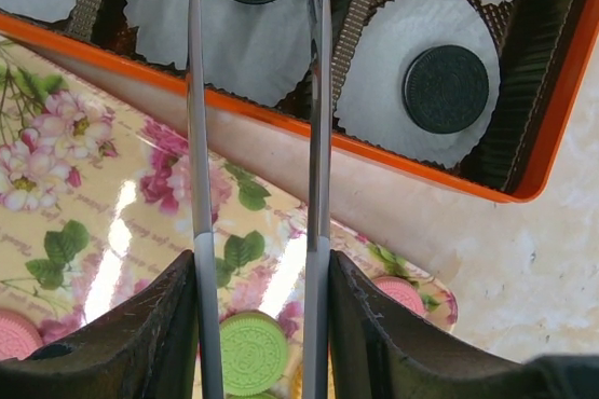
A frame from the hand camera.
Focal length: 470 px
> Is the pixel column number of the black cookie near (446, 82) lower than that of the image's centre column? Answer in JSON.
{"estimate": "no"}
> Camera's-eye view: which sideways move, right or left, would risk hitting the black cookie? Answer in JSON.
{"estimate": "right"}
